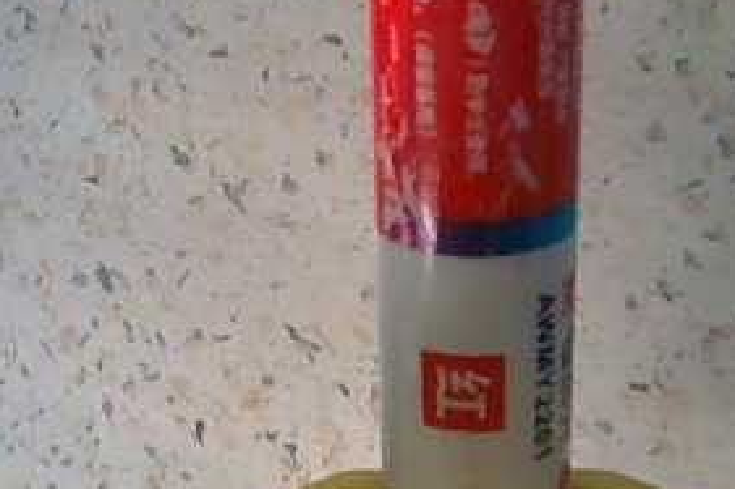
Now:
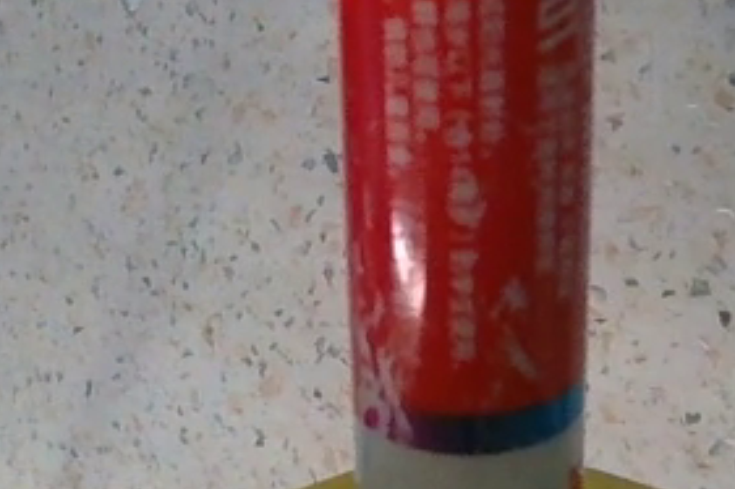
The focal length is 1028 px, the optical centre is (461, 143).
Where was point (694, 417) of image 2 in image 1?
out of view
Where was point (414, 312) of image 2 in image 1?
moved
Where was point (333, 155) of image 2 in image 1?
[106, 271]
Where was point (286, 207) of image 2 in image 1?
[57, 329]
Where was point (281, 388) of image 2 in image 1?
out of view
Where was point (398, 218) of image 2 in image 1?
moved
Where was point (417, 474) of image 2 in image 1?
moved
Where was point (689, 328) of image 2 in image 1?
out of view
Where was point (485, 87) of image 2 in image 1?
moved
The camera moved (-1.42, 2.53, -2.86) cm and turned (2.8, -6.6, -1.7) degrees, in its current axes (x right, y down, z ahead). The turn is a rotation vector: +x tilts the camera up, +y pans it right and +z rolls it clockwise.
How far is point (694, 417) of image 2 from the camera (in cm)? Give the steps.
Match in image 1: out of view, so can't triangulate
Depth ~ 15.6 cm
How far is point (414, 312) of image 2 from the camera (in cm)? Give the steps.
Match in image 1: it moved, so can't triangulate
Depth ~ 5.9 cm
